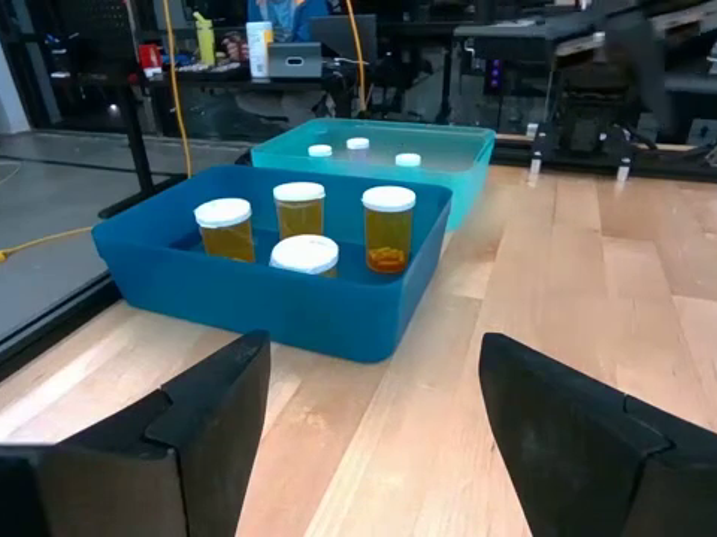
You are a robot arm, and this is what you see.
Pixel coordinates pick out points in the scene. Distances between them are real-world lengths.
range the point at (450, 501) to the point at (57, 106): 450.9 cm.
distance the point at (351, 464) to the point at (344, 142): 51.9 cm.
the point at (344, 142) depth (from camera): 69.2 cm.
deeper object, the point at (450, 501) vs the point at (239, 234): The point at (239, 234).
